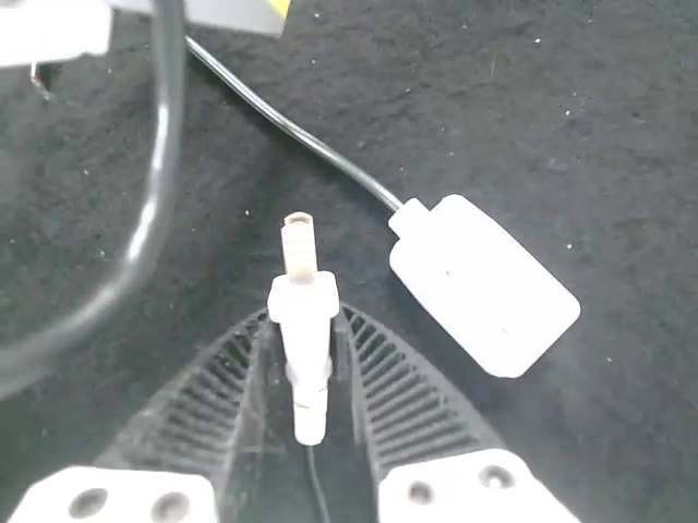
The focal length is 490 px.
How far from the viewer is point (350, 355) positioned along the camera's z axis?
0.366 feet

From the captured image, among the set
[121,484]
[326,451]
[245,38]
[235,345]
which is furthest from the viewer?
[245,38]

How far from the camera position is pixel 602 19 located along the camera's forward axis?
173 millimetres

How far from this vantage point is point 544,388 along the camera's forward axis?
0.496ft

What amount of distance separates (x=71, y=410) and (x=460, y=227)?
125 millimetres

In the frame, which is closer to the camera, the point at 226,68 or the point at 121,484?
the point at 121,484

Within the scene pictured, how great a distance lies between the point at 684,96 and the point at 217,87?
15.9 cm

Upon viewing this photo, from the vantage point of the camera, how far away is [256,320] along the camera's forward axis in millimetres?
117

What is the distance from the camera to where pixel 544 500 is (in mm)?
72

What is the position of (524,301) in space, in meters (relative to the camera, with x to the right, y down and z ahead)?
(0.049, 0.013, 0.134)

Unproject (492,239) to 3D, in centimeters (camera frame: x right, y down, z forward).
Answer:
(4.1, -0.4, 13.7)

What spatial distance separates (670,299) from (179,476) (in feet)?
0.505

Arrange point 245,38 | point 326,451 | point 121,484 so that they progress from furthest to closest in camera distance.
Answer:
point 245,38, point 326,451, point 121,484

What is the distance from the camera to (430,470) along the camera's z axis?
0.077 m

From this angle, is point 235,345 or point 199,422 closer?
point 199,422

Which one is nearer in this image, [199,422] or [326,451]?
[199,422]

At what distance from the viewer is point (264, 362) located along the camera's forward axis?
0.352ft

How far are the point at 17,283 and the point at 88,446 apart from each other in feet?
0.176

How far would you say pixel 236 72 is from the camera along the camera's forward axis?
165 millimetres

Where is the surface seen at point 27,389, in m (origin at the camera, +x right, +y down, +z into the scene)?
(-0.093, 0.040, 0.146)

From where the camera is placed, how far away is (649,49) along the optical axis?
172mm

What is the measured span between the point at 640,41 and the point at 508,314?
4.52 inches

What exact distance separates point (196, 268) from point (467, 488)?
0.107 metres
